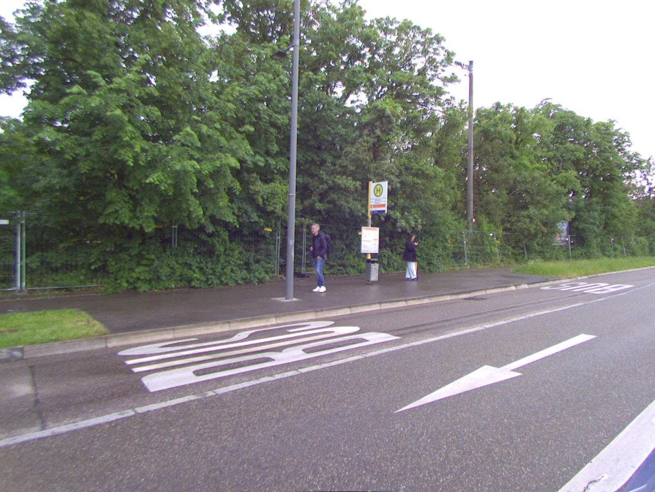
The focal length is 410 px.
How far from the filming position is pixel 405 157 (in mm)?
18237

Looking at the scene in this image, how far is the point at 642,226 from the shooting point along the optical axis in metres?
38.3

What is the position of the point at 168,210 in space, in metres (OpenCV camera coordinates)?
(-4.27, -0.93, 11.16)

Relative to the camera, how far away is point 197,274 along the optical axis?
12.2 meters

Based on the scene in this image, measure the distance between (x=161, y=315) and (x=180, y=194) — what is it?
3.47 m

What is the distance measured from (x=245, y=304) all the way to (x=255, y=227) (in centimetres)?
477

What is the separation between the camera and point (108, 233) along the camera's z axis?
447 inches

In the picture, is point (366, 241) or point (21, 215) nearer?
point (21, 215)

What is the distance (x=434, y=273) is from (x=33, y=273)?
14.6 m

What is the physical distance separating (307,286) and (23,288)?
278 inches

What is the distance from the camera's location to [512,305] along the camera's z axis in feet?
33.3

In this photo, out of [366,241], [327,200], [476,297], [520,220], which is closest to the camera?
[476,297]

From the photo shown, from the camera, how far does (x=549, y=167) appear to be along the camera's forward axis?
102 feet

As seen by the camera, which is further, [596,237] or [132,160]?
[596,237]

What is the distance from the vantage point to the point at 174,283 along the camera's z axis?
11950 millimetres

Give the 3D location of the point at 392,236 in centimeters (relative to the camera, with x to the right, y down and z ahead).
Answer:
(299, -41, 1853)

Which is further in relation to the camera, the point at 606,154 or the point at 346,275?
the point at 606,154

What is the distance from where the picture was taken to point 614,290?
13.3 m

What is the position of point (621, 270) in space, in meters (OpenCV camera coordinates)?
(16.27, 1.31, 21.68)

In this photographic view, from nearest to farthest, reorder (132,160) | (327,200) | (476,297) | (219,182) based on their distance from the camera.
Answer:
(132,160) → (219,182) → (476,297) → (327,200)

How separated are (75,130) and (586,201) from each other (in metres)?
34.1

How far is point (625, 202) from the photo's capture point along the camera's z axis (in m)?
37.2

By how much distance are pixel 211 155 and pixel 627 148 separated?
38.1 metres
